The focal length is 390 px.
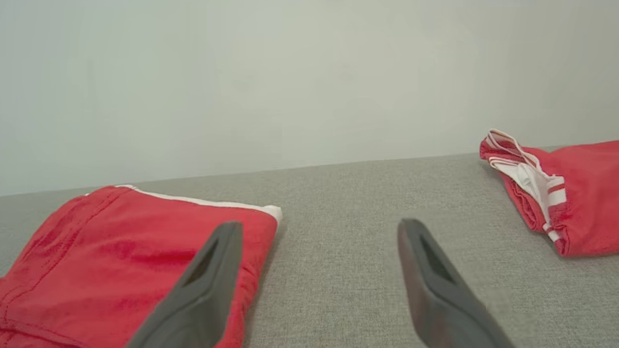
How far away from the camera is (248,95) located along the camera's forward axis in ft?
2.181

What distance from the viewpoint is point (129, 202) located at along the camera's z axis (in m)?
0.322

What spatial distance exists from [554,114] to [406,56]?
255mm

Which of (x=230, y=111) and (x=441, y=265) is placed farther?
(x=230, y=111)

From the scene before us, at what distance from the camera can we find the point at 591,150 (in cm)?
38.4

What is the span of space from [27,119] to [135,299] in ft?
2.150

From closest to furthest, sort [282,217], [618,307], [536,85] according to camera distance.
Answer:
[618,307] < [282,217] < [536,85]

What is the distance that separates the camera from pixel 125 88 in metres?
0.686

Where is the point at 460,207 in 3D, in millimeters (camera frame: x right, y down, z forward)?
(139, 30, 348)

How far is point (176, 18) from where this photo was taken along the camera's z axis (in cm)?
63.5

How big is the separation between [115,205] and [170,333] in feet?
0.898

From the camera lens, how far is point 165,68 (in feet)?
2.180

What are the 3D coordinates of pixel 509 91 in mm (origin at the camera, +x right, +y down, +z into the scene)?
(314, -129, 608)

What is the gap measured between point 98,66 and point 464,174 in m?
0.599

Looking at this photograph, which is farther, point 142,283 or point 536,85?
point 536,85

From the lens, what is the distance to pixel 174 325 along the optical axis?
0.245 ft

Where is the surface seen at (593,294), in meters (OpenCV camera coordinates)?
(0.186, 0.077, 0.233)

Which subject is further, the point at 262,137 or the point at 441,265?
the point at 262,137

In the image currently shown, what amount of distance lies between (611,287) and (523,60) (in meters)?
0.449

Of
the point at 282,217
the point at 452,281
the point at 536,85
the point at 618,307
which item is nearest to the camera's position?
the point at 452,281

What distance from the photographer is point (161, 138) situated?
0.710 metres

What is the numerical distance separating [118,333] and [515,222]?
301mm

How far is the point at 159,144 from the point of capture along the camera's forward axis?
715 millimetres
